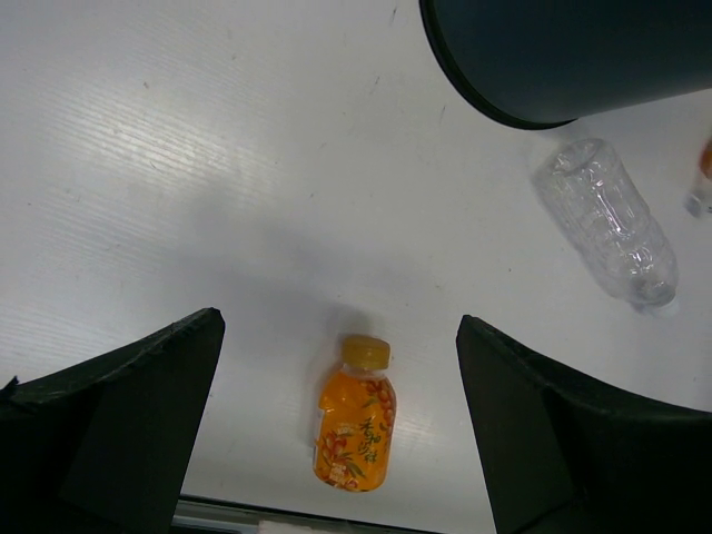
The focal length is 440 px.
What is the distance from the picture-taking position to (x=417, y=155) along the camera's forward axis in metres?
0.37

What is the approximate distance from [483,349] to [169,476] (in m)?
0.09

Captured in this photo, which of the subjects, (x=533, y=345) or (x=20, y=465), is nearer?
(x=20, y=465)

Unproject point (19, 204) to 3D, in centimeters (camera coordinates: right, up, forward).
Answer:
(-22.7, 4.5, 29.1)

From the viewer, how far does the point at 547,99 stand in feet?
1.06

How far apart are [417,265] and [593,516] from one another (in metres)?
0.32

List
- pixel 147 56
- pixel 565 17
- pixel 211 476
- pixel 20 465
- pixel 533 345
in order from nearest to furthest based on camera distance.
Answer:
pixel 20 465, pixel 565 17, pixel 147 56, pixel 211 476, pixel 533 345

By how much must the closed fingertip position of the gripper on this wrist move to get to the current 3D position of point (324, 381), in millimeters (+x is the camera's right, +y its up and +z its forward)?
(-22, -79, 232)

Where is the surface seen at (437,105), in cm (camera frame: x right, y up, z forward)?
(6.9, 14.0, 36.8)

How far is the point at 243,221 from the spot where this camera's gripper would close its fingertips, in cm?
21.2

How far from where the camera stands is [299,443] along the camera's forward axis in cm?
38.5

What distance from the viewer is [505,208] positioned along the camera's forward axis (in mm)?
406

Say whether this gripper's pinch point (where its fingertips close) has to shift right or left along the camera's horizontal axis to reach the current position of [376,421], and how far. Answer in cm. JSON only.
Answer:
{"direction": "right", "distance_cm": 2.2}

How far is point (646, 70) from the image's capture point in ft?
0.81

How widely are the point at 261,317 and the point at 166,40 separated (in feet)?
0.70

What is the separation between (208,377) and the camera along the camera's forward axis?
14.1cm

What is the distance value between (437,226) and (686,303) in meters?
0.34

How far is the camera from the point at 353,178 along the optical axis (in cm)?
35.7

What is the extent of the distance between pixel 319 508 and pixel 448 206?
302 mm

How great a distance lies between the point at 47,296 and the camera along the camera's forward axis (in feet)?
1.00

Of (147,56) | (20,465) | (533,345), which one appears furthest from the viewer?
(533,345)

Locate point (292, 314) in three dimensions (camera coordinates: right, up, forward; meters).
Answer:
(-0.053, -0.036, 0.362)

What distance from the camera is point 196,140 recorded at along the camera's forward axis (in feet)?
1.04

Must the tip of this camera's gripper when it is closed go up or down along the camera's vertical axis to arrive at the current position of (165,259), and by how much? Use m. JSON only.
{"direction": "up", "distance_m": 0.025}

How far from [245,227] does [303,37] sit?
15.0 cm

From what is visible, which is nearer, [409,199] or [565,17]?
[565,17]
